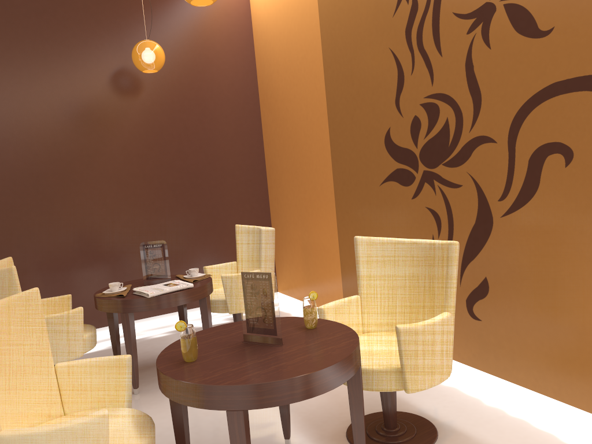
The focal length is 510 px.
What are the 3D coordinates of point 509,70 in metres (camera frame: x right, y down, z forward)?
(1.13, -0.81, 2.72)

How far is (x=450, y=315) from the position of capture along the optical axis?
2.45m

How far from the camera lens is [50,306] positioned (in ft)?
12.5

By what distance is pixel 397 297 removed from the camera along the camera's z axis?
9.65 ft

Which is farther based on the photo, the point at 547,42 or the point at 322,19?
the point at 322,19

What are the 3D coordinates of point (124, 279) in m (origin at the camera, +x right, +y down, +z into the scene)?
(-1.74, 0.58, 5.21)

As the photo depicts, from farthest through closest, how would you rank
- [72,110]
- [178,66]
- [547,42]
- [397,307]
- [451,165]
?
[178,66] > [72,110] > [451,165] > [397,307] > [547,42]

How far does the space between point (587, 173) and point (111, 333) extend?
3428 millimetres

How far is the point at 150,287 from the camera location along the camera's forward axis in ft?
12.1

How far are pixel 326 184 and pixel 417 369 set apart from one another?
2.54 meters

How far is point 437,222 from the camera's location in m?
3.37

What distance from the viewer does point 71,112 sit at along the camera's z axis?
492cm

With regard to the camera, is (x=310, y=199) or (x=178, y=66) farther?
(x=178, y=66)

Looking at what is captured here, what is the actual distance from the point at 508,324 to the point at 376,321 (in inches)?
29.6

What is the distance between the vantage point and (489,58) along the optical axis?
9.30ft

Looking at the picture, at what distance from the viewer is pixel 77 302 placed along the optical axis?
16.3 feet

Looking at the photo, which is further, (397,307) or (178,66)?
(178,66)

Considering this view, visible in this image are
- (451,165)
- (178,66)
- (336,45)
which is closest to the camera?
(451,165)

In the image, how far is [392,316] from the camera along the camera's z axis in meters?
2.96

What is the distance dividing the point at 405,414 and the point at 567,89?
190cm

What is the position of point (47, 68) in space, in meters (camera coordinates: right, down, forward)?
(-2.32, -1.44, 4.80)

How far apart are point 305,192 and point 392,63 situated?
177 centimetres

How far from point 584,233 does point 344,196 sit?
2.20 m
